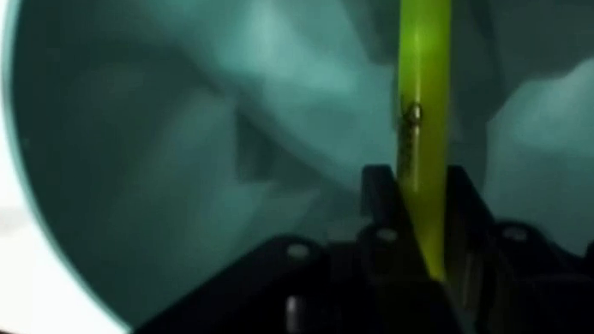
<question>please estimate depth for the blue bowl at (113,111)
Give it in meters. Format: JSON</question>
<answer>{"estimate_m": 0.138}</answer>
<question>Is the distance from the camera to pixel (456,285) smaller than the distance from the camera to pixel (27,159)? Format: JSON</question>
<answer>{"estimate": false}</answer>
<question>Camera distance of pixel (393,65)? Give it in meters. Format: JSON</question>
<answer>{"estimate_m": 0.178}</answer>
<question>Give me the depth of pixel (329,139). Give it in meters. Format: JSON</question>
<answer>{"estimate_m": 0.188}</answer>
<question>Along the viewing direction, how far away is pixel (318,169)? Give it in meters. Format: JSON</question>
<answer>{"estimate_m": 0.190}</answer>
